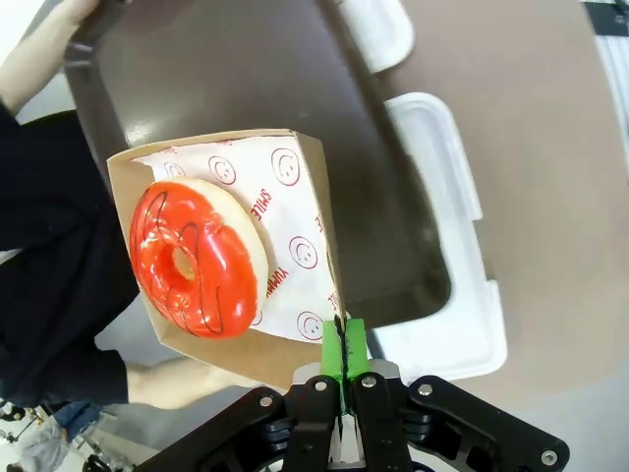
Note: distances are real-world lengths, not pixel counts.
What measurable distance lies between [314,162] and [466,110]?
0.356 m

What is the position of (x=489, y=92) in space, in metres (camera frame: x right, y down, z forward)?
(0.223, -0.186, 0.385)

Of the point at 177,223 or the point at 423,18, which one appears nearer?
the point at 177,223

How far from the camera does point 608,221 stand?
389mm

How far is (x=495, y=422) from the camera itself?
8.0 cm

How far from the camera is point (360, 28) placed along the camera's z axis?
0.389 meters

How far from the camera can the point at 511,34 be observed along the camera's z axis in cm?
34.3

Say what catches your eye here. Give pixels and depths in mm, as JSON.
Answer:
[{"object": "printed paper liner", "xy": [290, 221], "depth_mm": 159}]

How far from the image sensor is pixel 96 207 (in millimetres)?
529

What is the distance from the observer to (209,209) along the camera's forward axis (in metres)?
0.154

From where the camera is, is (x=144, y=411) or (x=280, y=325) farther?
(x=144, y=411)

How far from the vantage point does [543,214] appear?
0.423m

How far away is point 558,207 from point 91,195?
72.8 cm

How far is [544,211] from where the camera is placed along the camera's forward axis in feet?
1.378

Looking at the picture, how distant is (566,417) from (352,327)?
74.3 centimetres

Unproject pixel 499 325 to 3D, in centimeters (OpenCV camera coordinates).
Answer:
(28.7, 13.2, 48.6)

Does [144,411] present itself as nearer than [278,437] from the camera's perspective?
No

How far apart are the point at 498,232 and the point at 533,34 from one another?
0.905ft
